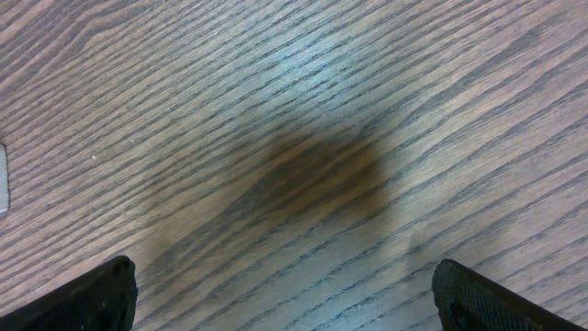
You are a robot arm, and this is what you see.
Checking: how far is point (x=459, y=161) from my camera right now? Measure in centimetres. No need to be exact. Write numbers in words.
twelve centimetres
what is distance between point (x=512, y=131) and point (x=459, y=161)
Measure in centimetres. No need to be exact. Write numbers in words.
two centimetres
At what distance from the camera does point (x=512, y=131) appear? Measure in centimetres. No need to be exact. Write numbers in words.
eleven centimetres
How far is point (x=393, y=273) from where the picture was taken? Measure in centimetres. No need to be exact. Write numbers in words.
twelve centimetres
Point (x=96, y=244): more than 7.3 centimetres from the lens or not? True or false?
true
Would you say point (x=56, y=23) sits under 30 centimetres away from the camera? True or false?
true
